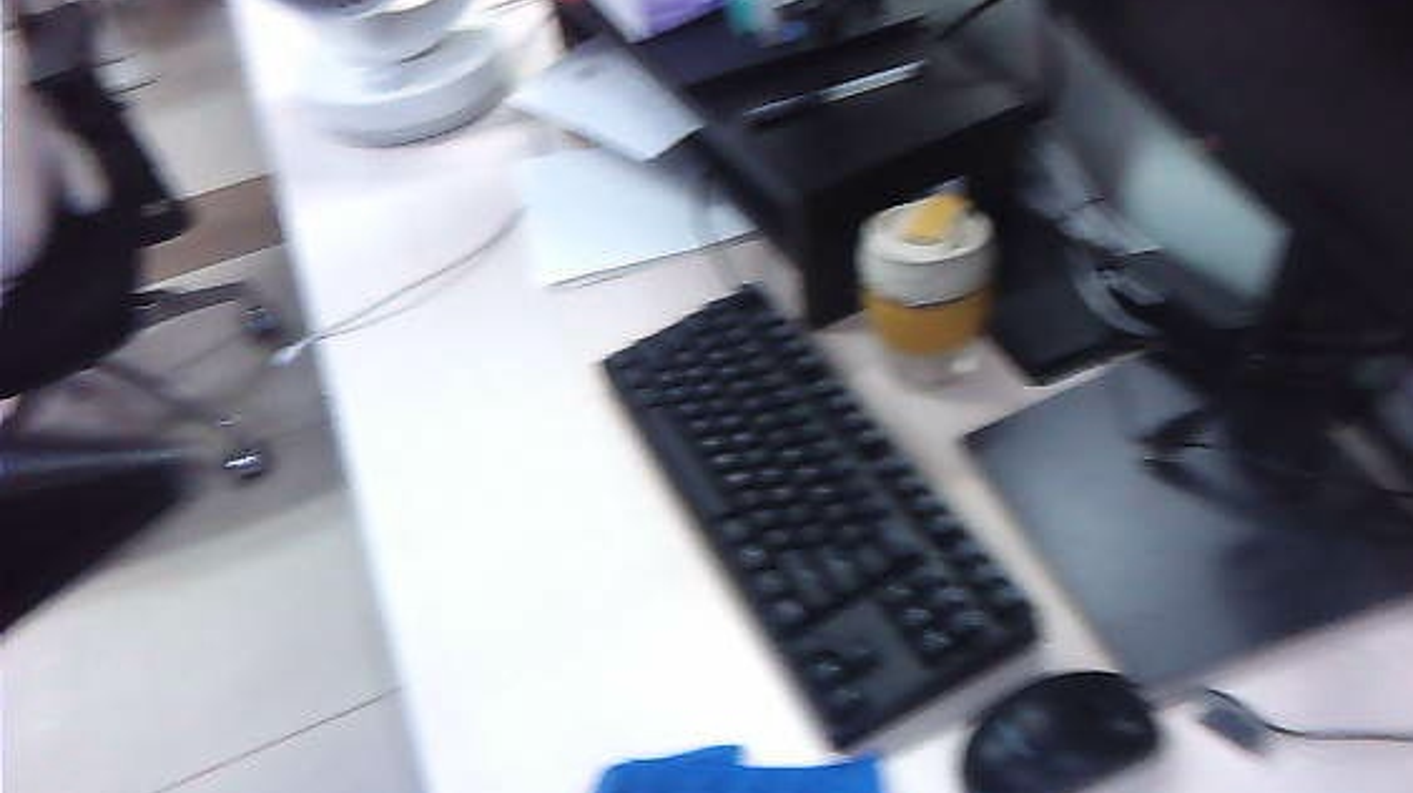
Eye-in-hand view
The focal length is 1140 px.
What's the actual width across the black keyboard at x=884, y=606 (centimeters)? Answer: Roughly 12.8 centimeters.
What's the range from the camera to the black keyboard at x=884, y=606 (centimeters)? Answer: Somewhere near 64.9 centimeters.
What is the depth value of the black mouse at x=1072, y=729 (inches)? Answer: Estimated at 23.0 inches.
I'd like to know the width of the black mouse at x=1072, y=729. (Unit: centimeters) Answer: Around 5.6 centimeters, I'd say.
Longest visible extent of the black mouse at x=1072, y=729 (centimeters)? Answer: My estimate is 10.4 centimeters.
